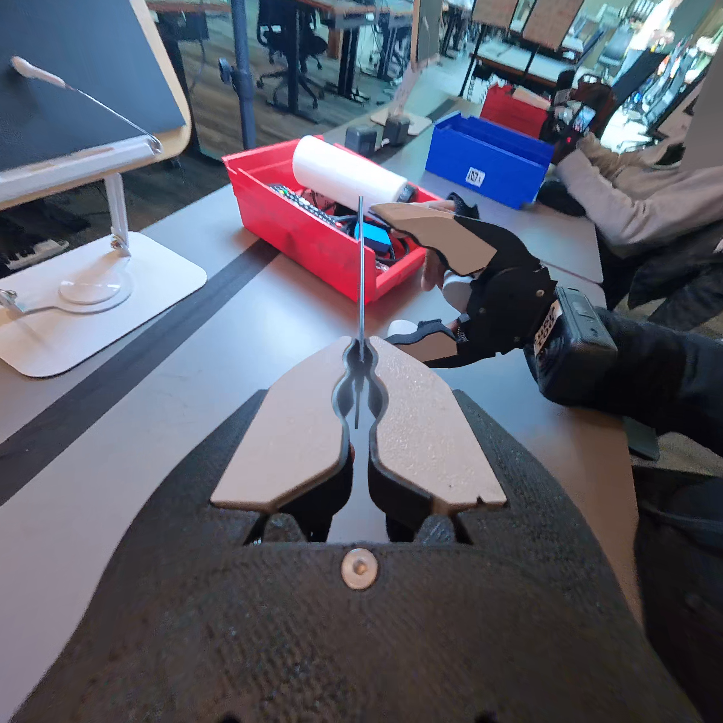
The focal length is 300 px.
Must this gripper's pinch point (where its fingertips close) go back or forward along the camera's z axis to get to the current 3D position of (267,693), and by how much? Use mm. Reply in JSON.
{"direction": "back", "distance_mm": 106}

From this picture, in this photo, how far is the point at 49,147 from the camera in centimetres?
25.2

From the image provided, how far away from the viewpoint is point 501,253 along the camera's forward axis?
0.697 ft

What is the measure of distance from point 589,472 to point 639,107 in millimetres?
6002

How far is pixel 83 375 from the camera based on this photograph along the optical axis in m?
0.319

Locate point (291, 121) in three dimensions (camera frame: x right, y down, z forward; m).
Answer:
(-0.634, -2.174, 2.751)

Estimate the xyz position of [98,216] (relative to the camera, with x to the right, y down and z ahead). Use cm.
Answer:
(-131.1, -72.4, 151.4)

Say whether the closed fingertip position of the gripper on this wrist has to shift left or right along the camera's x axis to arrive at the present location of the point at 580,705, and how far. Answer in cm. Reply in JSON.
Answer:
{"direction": "right", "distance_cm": 2.7}

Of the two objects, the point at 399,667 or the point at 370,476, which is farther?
the point at 370,476

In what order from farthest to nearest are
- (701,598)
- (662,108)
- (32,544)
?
(662,108)
(701,598)
(32,544)

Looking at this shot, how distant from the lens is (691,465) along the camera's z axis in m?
1.266

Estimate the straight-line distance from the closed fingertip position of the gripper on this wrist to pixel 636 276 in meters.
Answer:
1.123

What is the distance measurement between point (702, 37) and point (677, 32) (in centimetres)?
28.2

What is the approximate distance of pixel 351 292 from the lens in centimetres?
44.8

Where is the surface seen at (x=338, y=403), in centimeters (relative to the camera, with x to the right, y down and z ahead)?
(-0.7, 1.3, 9.4)

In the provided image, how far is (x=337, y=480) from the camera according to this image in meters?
0.070

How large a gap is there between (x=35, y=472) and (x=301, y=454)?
1.093 feet

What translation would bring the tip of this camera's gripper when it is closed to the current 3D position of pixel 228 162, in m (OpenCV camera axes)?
(-0.192, -0.280, 0.296)

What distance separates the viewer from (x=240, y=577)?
4.9 centimetres

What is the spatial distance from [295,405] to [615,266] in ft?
3.833

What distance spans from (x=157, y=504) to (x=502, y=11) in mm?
2682

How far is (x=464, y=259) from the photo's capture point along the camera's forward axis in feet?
0.700

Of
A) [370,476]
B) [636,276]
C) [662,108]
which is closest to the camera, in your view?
[370,476]

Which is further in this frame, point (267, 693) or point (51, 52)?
point (51, 52)

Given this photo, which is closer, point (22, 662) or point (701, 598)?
point (22, 662)

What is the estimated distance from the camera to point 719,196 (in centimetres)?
69.3

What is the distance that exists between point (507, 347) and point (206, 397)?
304mm
